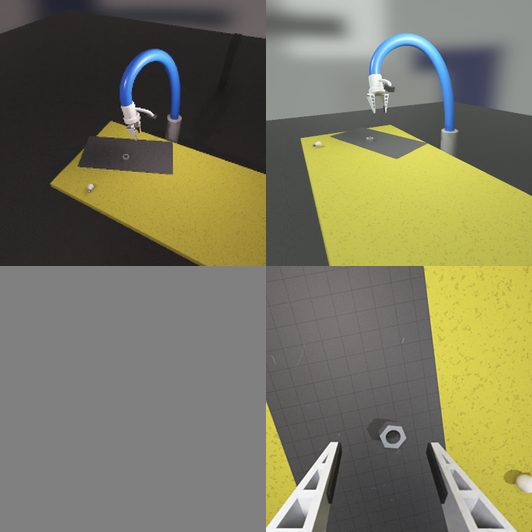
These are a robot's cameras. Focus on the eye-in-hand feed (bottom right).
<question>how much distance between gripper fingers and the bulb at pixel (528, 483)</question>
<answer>Approximately 12.2 inches.</answer>
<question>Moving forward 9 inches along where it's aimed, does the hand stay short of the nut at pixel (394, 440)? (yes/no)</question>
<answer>No.</answer>
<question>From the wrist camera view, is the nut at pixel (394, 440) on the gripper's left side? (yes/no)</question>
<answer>No.</answer>
